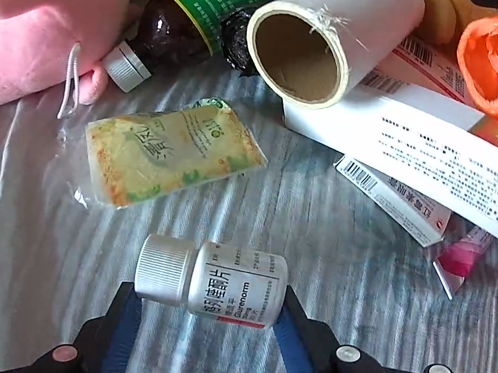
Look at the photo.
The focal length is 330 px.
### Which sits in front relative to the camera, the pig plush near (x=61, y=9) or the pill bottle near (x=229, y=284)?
The pill bottle

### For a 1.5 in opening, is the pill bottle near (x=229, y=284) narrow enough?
Yes

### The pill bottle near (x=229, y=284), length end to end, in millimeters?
49 mm

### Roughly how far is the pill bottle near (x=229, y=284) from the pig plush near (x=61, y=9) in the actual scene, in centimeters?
14.2 cm

